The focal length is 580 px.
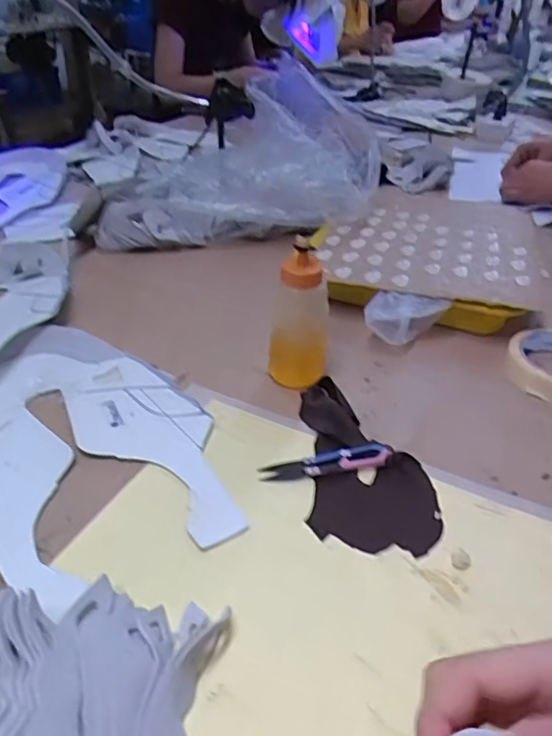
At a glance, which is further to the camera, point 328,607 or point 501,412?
point 501,412

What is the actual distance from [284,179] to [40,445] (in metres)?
0.419

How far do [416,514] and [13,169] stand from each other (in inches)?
33.73

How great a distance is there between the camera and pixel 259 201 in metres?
0.710

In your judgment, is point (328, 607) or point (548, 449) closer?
point (328, 607)

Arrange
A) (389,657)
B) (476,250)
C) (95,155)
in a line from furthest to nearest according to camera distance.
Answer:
(95,155)
(476,250)
(389,657)

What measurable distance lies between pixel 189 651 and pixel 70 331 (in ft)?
1.095

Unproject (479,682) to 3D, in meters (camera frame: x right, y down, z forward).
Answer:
(0.074, 0.114, 0.209)

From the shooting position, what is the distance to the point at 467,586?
0.357 meters

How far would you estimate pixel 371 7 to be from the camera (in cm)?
198.4

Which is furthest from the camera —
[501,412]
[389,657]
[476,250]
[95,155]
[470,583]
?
[95,155]

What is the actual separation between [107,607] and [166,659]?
0.048 meters

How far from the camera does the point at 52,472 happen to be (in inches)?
16.42

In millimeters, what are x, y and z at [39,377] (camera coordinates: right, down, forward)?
(-205, 9, 501)

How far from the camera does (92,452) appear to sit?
0.432 m

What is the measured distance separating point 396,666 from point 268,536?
11.0cm

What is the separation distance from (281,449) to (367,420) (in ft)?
0.257

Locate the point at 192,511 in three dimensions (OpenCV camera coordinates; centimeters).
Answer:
(-5.7, 9.8, 39.5)

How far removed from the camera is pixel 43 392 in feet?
1.612

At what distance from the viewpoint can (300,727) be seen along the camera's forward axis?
0.290m

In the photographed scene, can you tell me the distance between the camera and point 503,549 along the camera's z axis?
382 mm

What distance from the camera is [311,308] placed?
18.65 inches

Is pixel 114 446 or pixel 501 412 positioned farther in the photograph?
pixel 501 412
